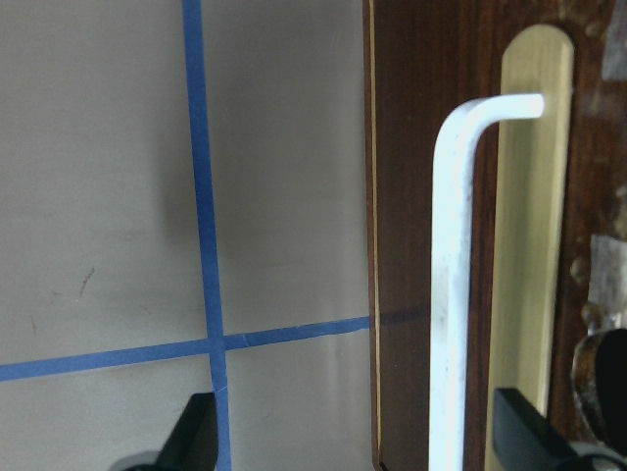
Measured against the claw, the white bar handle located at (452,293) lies right.
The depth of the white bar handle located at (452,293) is 149 millimeters.
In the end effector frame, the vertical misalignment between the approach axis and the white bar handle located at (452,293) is 40 millimeters up.
